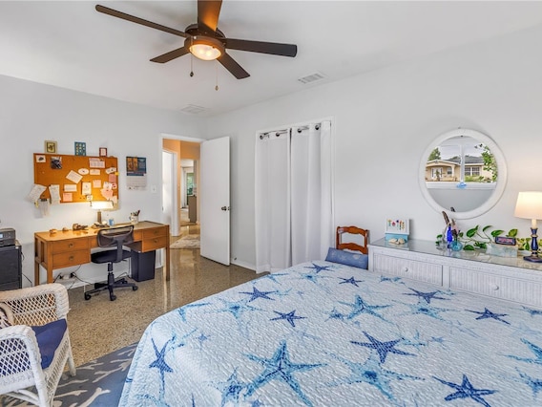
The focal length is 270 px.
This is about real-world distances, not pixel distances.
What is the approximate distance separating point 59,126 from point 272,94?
2731mm

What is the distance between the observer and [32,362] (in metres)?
1.39

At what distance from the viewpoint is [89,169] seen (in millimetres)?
3675

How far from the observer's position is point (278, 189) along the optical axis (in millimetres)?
3915

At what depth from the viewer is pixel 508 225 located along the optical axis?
7.39ft

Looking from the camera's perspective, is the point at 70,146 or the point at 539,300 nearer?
the point at 539,300

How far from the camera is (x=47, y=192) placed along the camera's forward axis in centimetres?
339

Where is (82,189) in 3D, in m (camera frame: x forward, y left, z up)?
(3.64, 2.49, 0.18)

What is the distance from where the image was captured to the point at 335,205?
331cm

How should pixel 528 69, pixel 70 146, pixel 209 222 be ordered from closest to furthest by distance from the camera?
1. pixel 528 69
2. pixel 70 146
3. pixel 209 222

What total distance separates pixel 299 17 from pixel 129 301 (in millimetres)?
3354

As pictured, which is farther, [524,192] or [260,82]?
[260,82]

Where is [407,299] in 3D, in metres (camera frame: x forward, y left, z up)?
(1.66, -0.84, -0.59)

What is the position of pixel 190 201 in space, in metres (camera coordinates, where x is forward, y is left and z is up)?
(9.06, 2.66, 0.08)

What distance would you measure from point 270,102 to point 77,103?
253 centimetres

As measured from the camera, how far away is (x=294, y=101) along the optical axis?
3659 millimetres

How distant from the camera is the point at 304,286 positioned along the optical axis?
1882mm

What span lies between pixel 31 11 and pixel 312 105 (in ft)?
8.88

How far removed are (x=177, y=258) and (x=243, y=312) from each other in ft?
12.7

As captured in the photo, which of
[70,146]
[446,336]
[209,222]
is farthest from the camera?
[209,222]

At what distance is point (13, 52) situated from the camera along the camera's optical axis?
255 cm

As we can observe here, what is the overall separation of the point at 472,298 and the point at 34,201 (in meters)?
4.43

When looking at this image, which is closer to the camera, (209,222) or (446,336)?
(446,336)
